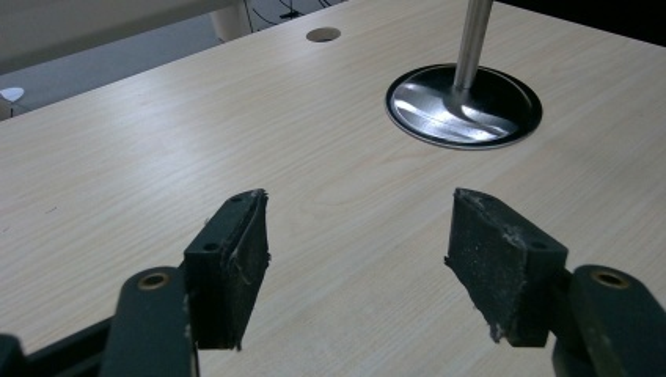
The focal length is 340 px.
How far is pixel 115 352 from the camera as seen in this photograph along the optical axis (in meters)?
0.05

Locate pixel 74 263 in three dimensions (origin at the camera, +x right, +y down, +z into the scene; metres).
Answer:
(-0.190, 0.054, 0.248)

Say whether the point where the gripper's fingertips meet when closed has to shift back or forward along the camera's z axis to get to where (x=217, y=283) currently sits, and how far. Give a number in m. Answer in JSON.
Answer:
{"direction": "back", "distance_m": 0.045}

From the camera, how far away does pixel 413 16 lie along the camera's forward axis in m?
0.51

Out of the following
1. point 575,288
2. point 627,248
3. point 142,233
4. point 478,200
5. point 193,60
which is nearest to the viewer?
point 575,288

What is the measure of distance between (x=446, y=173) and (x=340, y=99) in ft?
0.49

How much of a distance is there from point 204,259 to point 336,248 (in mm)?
176

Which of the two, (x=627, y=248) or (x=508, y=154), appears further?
(x=508, y=154)

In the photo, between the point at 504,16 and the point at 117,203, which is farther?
the point at 504,16

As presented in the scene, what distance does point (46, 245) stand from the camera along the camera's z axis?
0.26 meters

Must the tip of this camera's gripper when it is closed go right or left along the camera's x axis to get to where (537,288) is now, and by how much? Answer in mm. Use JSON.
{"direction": "right", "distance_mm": 33}

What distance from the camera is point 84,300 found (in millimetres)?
226

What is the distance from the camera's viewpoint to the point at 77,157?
33.4cm

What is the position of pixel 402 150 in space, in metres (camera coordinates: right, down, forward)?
(0.062, -0.035, 0.306)

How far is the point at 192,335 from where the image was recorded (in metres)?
0.06

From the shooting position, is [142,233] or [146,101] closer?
[142,233]

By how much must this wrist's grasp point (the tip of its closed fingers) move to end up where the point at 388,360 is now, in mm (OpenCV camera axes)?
(21, 87, 73)

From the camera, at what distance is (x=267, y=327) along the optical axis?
8.06 inches

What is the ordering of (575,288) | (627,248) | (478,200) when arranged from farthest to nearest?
1. (627,248)
2. (478,200)
3. (575,288)

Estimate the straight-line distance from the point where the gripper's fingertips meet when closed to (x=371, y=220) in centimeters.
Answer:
14.3

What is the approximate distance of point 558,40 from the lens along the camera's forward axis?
0.42 m

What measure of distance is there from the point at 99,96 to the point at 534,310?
0.49 m

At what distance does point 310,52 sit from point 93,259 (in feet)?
1.12

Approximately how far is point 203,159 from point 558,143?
31.9 centimetres

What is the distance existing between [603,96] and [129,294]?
42.8 centimetres

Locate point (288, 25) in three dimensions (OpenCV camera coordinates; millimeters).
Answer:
(-68, -247, 515)

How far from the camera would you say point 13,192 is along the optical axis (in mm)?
305
